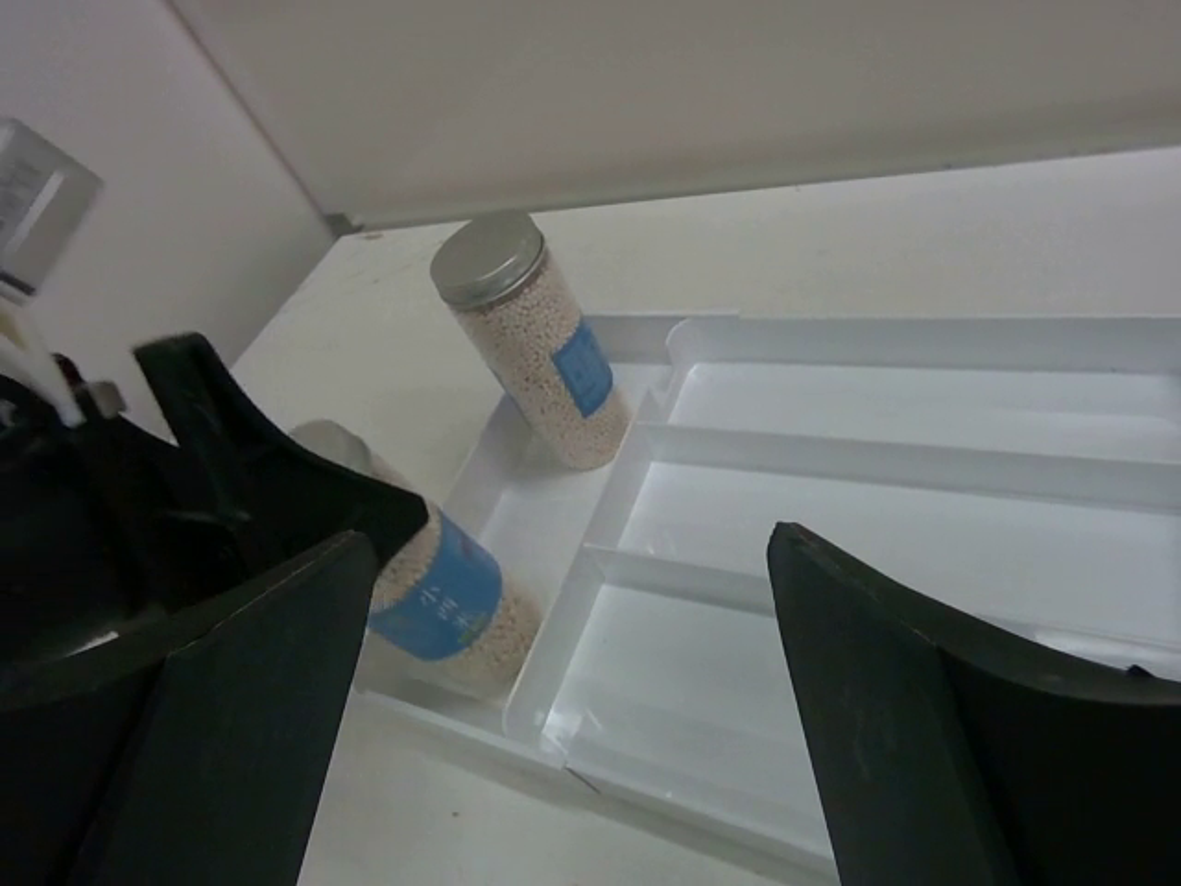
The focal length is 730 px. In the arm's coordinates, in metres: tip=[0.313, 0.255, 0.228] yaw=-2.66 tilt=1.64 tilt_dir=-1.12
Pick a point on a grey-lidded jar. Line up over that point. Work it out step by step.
Grey-lidded jar: pixel (445, 591)
Spot straight below the gripper: (766, 820)
Gap right in the picture ≈ -0.108 m
Gap up in the picture ≈ 0.083 m
Picture right, in the arm's axes = (cos(yaw), sin(yaw)) = (cos(-2.66), sin(-2.66)) = (-0.886, -0.463)
Picture up, in the arm's axes = (-sin(yaw), cos(yaw)) = (0.463, -0.886)
Move = gap right · picture right + gap up · picture up = -0.108 · (-0.886, -0.463) + 0.083 · (0.463, -0.886) = (0.134, -0.024) m
Goal = tip + move = (0.313, 0.255) + (0.134, -0.024) = (0.447, 0.231) m
Distance to move = √(0.134² + (-0.024)²) = 0.136 m
Lined up before moving (within 0.02 m)? 0.136 ≥ 0.02, so no
